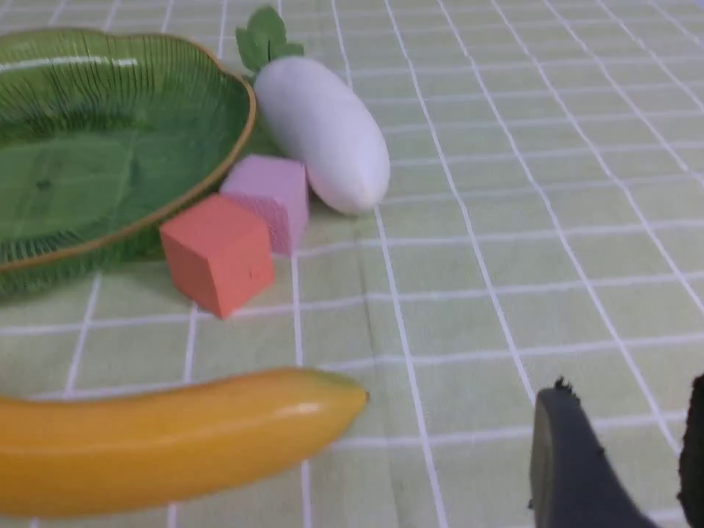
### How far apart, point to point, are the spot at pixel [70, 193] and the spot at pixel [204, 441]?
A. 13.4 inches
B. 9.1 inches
B.

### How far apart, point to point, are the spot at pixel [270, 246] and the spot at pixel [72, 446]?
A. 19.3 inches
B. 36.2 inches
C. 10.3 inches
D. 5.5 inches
D.

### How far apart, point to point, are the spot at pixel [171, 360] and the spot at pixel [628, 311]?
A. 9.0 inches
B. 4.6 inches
A.

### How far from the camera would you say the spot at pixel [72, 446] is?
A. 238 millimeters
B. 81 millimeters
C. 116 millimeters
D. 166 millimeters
A.

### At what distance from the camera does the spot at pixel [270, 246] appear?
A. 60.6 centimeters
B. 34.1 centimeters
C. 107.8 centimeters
B.

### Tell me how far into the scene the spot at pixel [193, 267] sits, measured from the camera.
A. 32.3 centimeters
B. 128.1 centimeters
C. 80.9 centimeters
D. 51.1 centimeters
A.

